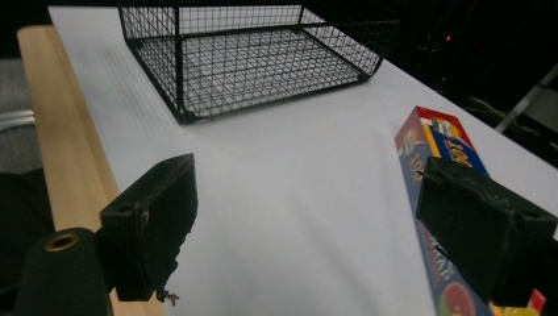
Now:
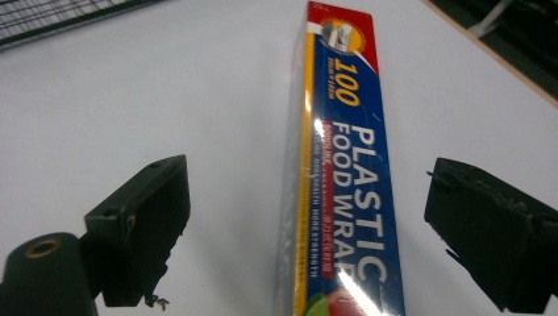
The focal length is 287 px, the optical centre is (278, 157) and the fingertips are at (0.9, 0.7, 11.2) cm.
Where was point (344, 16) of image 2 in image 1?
[441, 116]
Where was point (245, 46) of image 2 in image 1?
[362, 132]
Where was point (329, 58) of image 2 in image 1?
[443, 140]
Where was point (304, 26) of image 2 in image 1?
[417, 120]
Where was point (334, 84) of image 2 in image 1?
[453, 155]
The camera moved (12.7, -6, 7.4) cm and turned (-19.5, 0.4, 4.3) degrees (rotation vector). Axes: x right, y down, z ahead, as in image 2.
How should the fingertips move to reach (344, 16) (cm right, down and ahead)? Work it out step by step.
In image 1: (441, 116)
Lens distortion: small
With the camera's turn undone = (441, 116) rotated by (19.5, -0.4, -4.3) degrees = (451, -7)
Shift in x = 451 - 344 = 107 px
Pixels from centre = 451 - 278 = 173 px
Depth = (focal length × move right - pixels from centre × move ahead) / shift = (287 × 12.7 - 173 × 7.4) / 107 = (3644.9 - 1280.2) / 107 = 2364.7 / 107 = 22.1 cm
Right of the camera = (x - centre x) × depth / focal length = (344 - 278) × 22.1 / 287 = 5.1 cm
Down from the camera = (y - centre y) × depth / focal length = (16 - 157) × 22.1 / 287 = -10.9 cm
Offset = (right, down, depth) - fingertips = (5.1, -10.9, 22.1) - (0.9, 0.7, 11.2) = (4.2, -11.6, 10.9) cm
Between the fingers? no
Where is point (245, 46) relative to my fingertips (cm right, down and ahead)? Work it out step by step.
In image 1: (362, 132)
Lens distortion: small
With the camera's turn undone = (362, 132) rotated by (19.5, -0.4, -4.3) degrees = (362, 19)
Shift in x = 362 - 245 = 117 px
Pixels from centre = 362 - 278 = 84 px
Depth = (focal length × move right - pixels from centre × move ahead) / shift = (287 × 12.7 - 84 × 7.4) / 117 = (3644.9 - 621.6) / 117 = 3023.3 / 117 = 25.8 cm
Right of the camera = (x - centre x) × depth / focal length = (245 - 278) × 25.8 / 287 = -3.0 cm
Down from the camera = (y - centre y) × depth / focal length = (46 - 157) × 25.8 / 287 = -10.0 cm
Offset = (right, down, depth) - fingertips = (-3.0, -10.0, 25.8) - (0.9, 0.7, 11.2) = (-3.9, -10.7, 14.6) cm
Between the fingers? no
